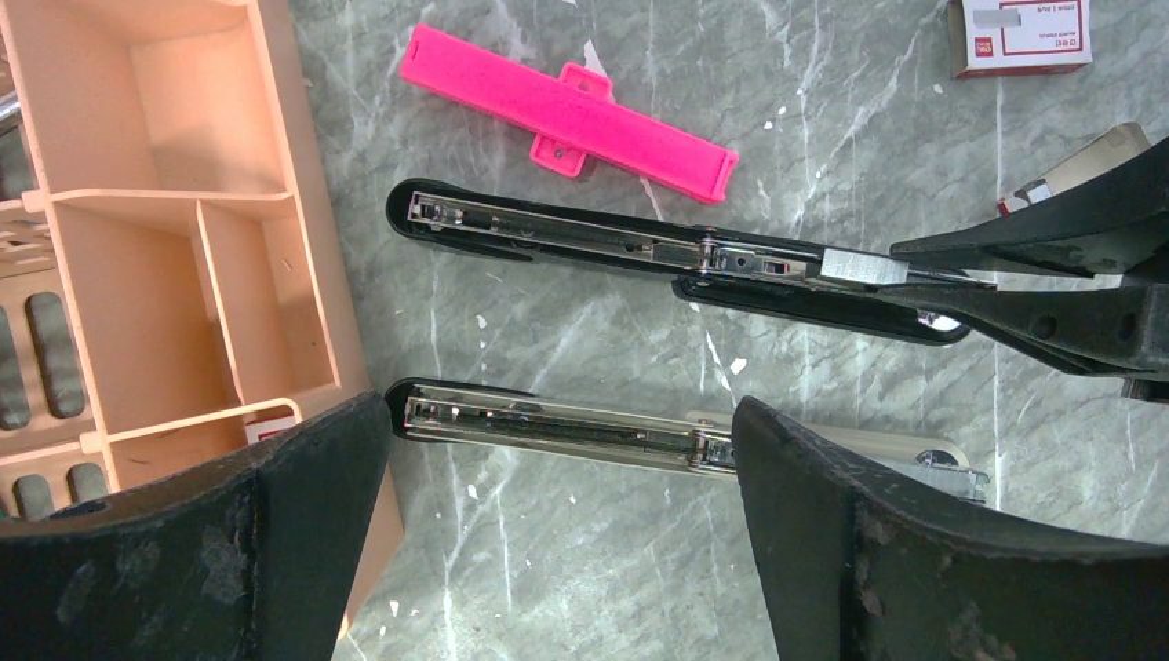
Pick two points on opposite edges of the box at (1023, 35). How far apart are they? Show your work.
Actual span ≈ 6.9 cm
Opposite edges: (950, 39), (1087, 32)
Span in the image = √((1087 - 950)² + (39 - 32)²) = 137 px
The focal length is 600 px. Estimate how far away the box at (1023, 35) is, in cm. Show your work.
Distance = focal length × actual span / span in the image = 600 × 6.9 / 137 = 30.2 cm
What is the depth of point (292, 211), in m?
0.255
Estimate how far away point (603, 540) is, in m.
0.294
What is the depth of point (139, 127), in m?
0.244
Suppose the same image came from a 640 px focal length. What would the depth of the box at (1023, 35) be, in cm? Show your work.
Distance = focal length × actual span / span in the image = 640 × 6.9 / 137 = 32.2 cm
